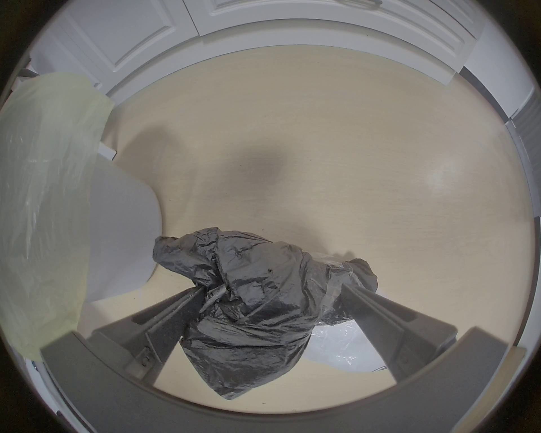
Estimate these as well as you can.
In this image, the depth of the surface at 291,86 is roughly 203 mm.
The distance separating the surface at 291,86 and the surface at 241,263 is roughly 288 mm.
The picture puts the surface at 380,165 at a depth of 157 mm.
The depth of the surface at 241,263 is 74 mm.
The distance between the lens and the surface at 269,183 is 171 mm.
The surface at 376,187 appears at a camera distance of 152 mm.
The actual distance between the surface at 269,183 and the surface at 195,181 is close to 107 mm.
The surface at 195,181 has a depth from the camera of 189 mm.
